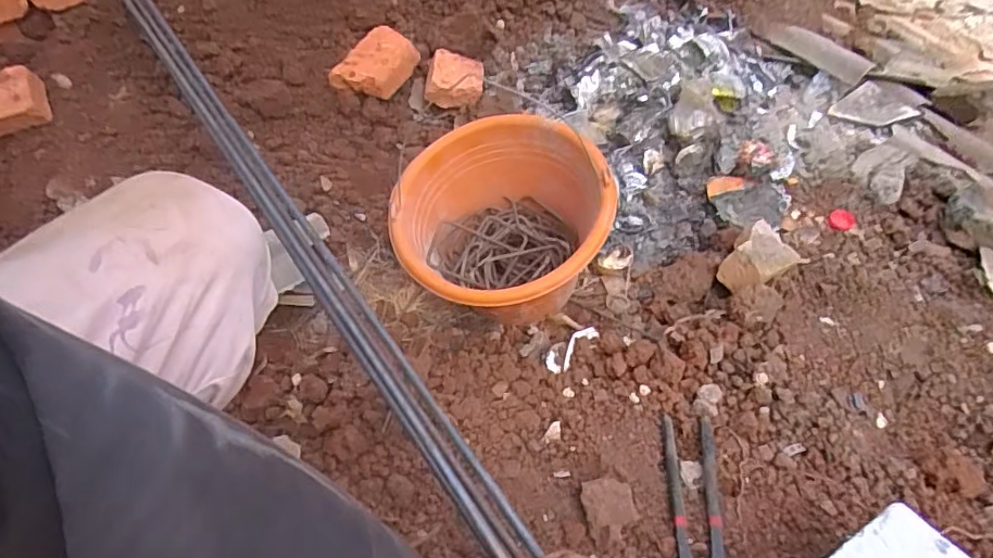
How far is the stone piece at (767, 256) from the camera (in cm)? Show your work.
Endpoints: (781, 238), (731, 292)
Physical span ≈ 9.2 cm
Span in the image = √((781 - 731)² + (292 - 238)²) = 74 px
Focal length ≈ 610 px
Depth = focal length · physical span / span in the image = 610 · 9.2 / 74 = 75.8 cm
